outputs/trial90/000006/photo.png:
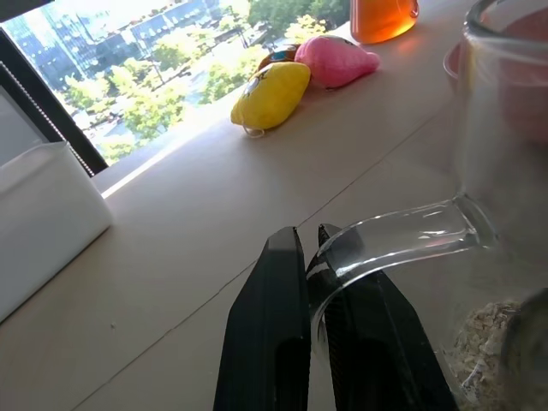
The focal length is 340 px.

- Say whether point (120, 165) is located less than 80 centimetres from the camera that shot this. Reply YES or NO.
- YES
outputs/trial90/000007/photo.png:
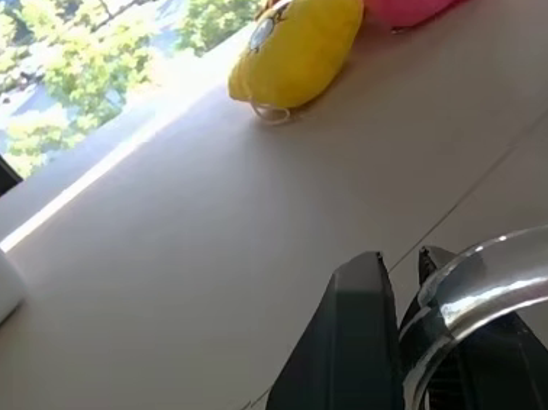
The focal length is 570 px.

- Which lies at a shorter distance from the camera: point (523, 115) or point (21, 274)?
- Point (523, 115)
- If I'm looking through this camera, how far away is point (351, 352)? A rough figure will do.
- 7 centimetres
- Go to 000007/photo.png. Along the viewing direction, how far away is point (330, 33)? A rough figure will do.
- 37 centimetres
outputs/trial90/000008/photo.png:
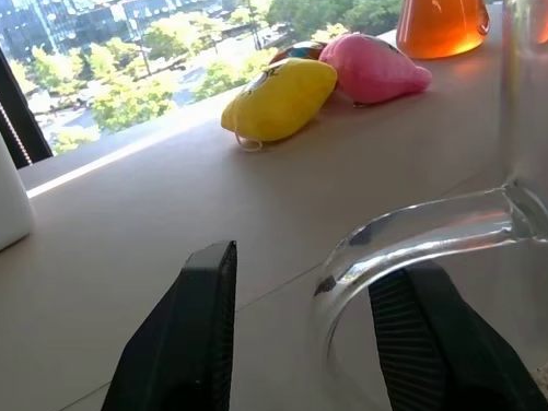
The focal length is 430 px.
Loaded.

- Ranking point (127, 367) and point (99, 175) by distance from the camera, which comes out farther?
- Point (99, 175)
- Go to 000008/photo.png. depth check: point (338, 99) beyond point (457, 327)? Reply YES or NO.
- YES
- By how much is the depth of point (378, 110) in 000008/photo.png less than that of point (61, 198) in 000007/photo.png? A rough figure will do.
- 9 centimetres
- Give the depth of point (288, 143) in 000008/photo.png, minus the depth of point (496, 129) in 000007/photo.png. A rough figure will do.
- 10 centimetres
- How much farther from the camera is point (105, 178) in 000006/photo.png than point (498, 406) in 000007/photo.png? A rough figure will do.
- 43 centimetres
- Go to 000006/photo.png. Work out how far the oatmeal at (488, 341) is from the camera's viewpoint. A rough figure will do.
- 12 centimetres
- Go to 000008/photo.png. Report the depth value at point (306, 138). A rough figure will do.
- 36 centimetres
